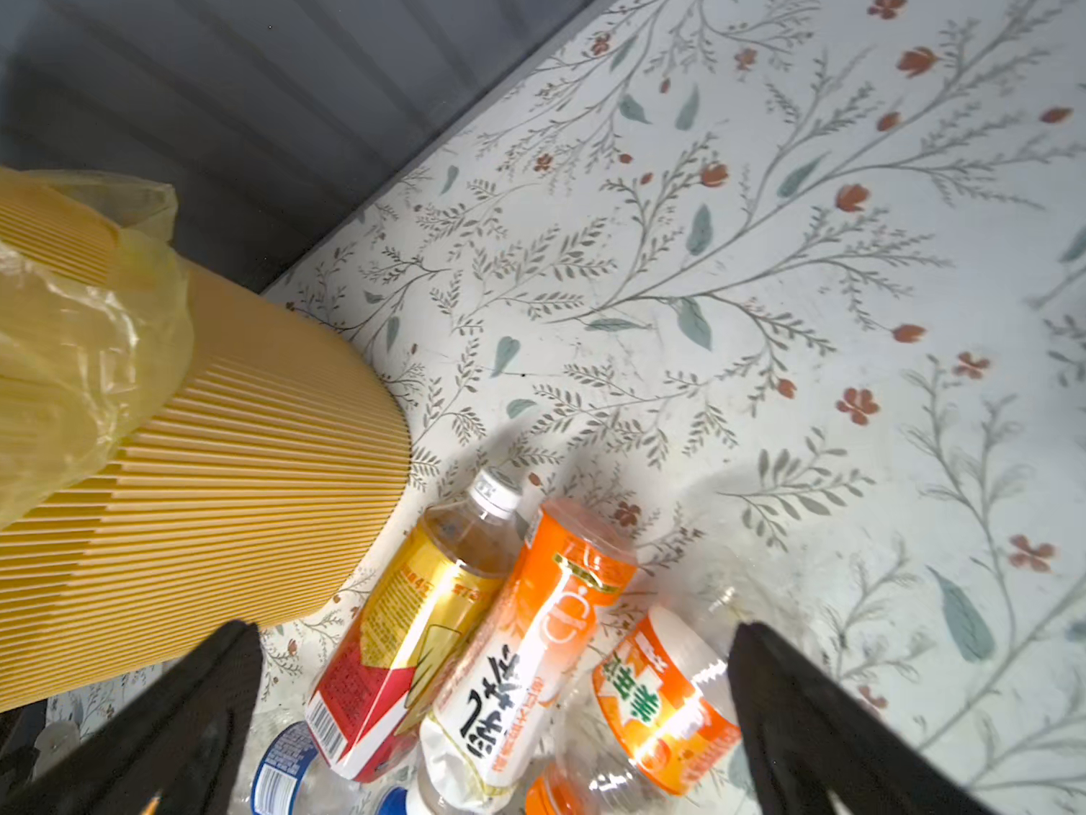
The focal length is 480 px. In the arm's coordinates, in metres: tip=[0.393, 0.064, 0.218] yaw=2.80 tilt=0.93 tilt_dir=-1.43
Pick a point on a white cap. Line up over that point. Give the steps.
White cap: at (494, 492)
Spot straight below the gripper: (692, 581)
Offset right in the picture ≈ -0.097 m
Offset up in the picture ≈ 0.045 m
Picture right, in the arm's axes = (cos(yaw), sin(yaw)) = (cos(2.80), sin(2.80)) = (-0.942, 0.335)
Picture up, in the arm's axes = (-sin(yaw), cos(yaw)) = (-0.335, -0.942)
Move = offset right * picture right + offset up * picture up = -0.097 * (-0.942, 0.335) + 0.045 * (-0.335, -0.942) = (0.076, -0.075) m
New position = tip + move = (0.393, 0.064) + (0.076, -0.075) = (0.469, -0.011) m
Length of the move = sqrt(0.076^2 + (-0.075)^2) = 0.107 m
Lined up before the move (within 0.02 m)? 0.107 >= 0.02, so no
